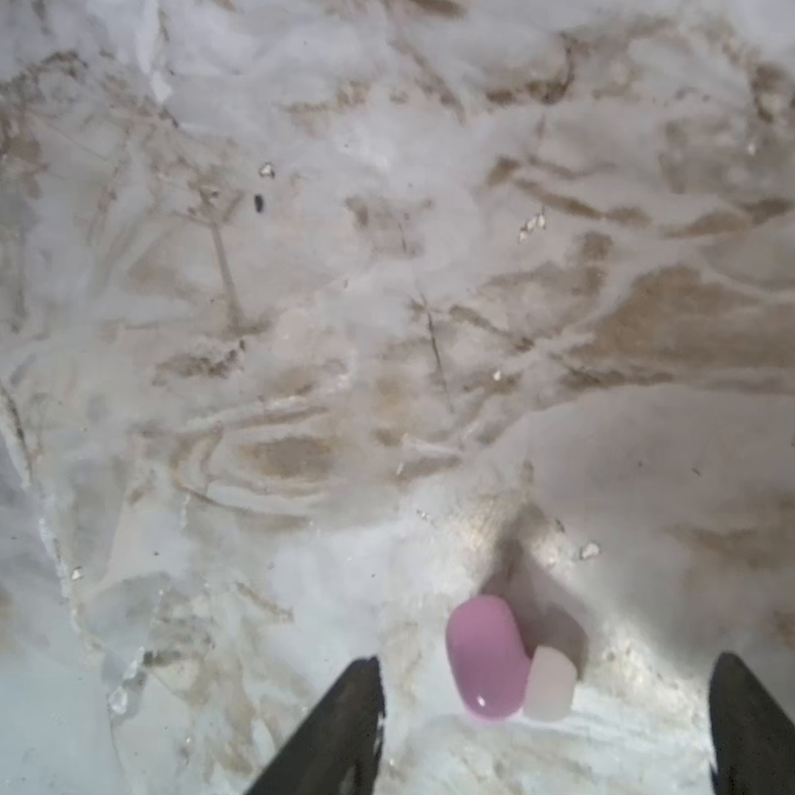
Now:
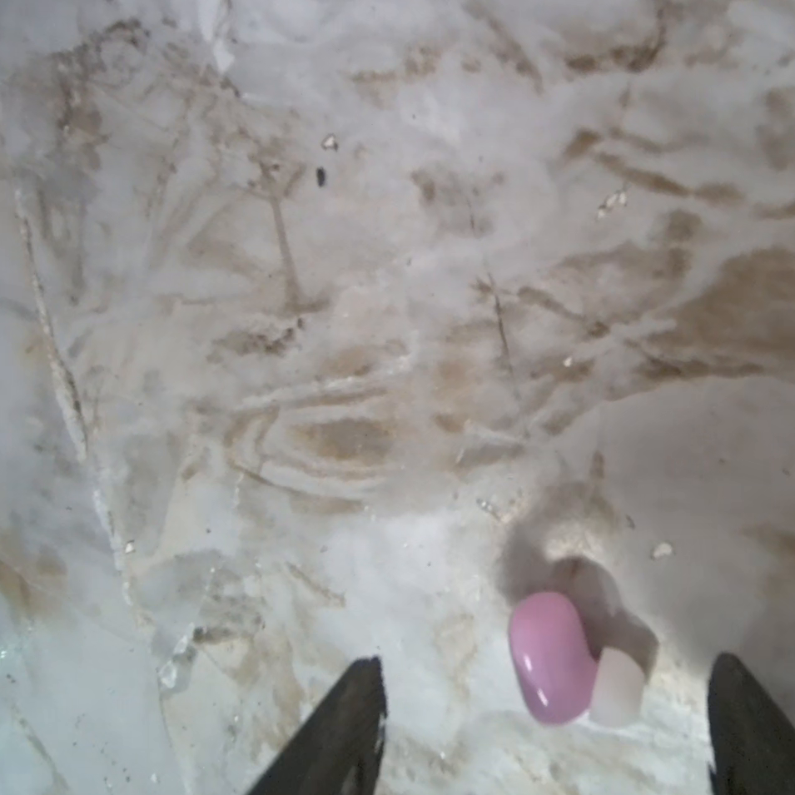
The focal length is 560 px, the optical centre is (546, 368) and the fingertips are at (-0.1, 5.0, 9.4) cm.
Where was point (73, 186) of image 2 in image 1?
[13, 214]
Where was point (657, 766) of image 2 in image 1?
[592, 757]
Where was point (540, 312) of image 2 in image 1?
[470, 329]
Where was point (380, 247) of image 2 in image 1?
[317, 270]
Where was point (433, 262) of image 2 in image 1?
[368, 284]
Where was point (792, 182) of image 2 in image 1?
[691, 205]
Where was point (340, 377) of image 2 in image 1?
[282, 396]
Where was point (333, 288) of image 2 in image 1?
[273, 310]
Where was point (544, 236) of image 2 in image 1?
[472, 257]
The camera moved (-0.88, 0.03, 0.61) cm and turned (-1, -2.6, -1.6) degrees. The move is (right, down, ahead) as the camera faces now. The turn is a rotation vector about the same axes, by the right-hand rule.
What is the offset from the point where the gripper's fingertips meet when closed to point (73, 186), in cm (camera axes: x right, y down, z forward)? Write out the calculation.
Match in image 1: (13, 214)
Lens distortion: small
Without the rotation = (13, 214) rotated by (1, 2.6, 1.6) degrees = (61, 196)
Disparity in x = 61 - 73 = -12 px
Pixels from centre = 61 - 546 = -485 px
Depth = (focal length * move right - pixels from centre * move ahead) / disparity = (560 * (-0.88) - (-485) * 0.61) / (-12) = (-492.8 - (-295.85)) / (-12) = -196.95 / (-12) = 16.4 cm
Right of the camera ~ -13.9 cm
Down from the camera ~ -5.0 cm
From the fingertips = (right, down, depth) - fingertips = (-13.9, -5.0, 16.4) - (-0.1, 5.0, 9.4) = (-13.8, -10.0, 7.0) cm
Is that point where the fingertips would close? no
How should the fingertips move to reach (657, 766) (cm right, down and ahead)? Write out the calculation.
Match in image 1: (592, 757)
Lens distortion: small
Without the rotation = (592, 757) rotated by (1, 2.6, 1.6) degrees = (606, 746)
Disparity in x = 606 - 657 = -51 px
Pixels from centre = 606 - 546 = 60 px
Depth = (focal length * move right - pixels from centre * move ahead) / disparity = (560 * (-0.88) - 60 * 0.61) / (-51) = (-492.8 - 36.6) / (-51) = -529.4 / (-51) = 10.4 cm
Right of the camera ~ 2.1 cm
Down from the camera ~ 6.9 cm
From the fingertips = (right, down, depth) - fingertips = (2.1, 6.9, 10.4) - (-0.1, 5.0, 9.4) = (2.2, 1.9, 1.0) cm
Is that point where the fingertips would close? no
